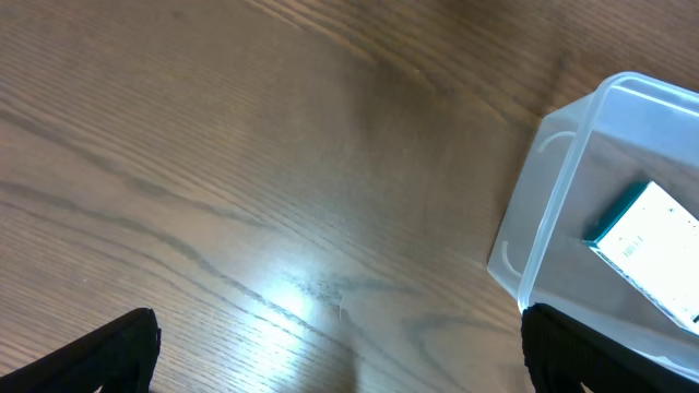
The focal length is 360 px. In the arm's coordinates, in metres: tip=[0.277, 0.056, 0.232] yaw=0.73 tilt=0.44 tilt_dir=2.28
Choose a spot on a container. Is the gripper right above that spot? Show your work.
Container: pixel (617, 140)
Where the gripper would land: (348, 227)
Gap right in the image ≈ 0.253 m
Gap up in the image ≈ 0.086 m
Image right, in the arm's axes = (cos(yaw), sin(yaw)) = (cos(0.73), sin(0.73)) = (0.745, 0.667)
Image up, in the arm's axes = (-sin(yaw), cos(yaw)) = (-0.667, 0.745)
Move = gap right × image right + gap up × image up = 0.253 × (0.745, 0.667) + 0.086 × (-0.667, 0.745) = (0.131, 0.233) m
New position = tip + move = (0.277, 0.056) + (0.131, 0.233) = (0.408, 0.289) m
Length of the move = √(0.131² + 0.233²) = 0.267 m
Lined up (within 0.02 m)? 0.267 ≥ 0.02, so no
